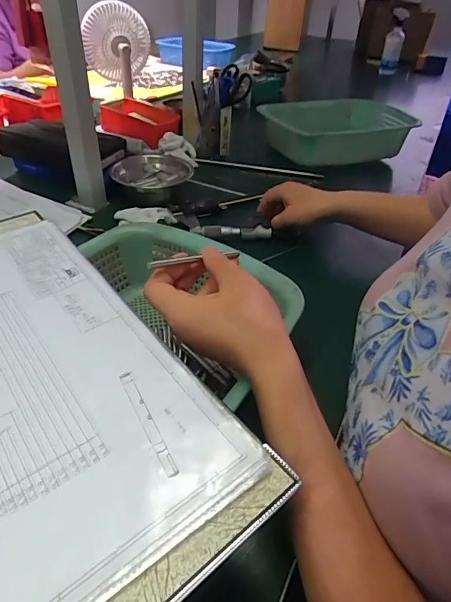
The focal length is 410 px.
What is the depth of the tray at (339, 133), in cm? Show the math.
Edge pixels: (266, 133), (421, 124)
True size ≈ 32.3 cm
Size in pixels = √((421 − 266)² + (133 − 124)²) = 155 px
Depth = focal length × true size / size in pixels = 410 × 32.3 / 155 = 85.4 cm
